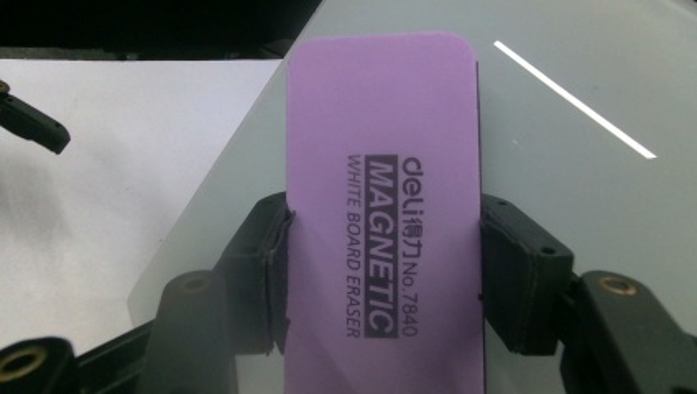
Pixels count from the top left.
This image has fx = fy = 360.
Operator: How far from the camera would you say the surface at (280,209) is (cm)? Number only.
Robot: 9.1
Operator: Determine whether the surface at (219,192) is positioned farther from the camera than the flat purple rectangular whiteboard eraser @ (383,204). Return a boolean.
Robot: true
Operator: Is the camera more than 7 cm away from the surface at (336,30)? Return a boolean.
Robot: true
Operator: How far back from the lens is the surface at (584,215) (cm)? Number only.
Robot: 11.2
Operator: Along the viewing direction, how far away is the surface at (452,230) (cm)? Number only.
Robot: 8.7
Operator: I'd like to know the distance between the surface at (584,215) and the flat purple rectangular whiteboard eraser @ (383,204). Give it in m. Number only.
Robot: 0.069
